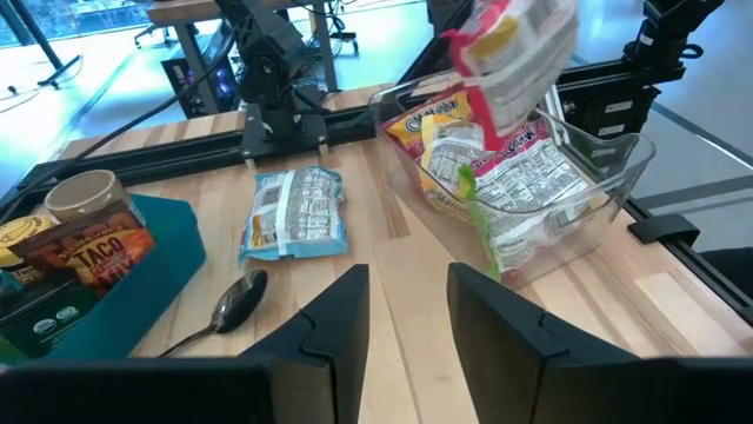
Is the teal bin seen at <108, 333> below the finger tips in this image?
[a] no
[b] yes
[b]

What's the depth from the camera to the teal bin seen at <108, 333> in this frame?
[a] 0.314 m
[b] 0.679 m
[a]

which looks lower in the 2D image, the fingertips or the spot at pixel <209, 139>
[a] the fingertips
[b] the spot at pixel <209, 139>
[a]

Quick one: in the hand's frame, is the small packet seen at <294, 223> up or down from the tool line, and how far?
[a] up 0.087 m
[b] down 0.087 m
[b]

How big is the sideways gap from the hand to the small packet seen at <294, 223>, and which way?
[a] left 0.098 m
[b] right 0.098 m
[a]

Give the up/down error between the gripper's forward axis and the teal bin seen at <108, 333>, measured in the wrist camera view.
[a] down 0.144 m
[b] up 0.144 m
[a]

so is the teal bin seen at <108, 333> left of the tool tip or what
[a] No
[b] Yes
[b]

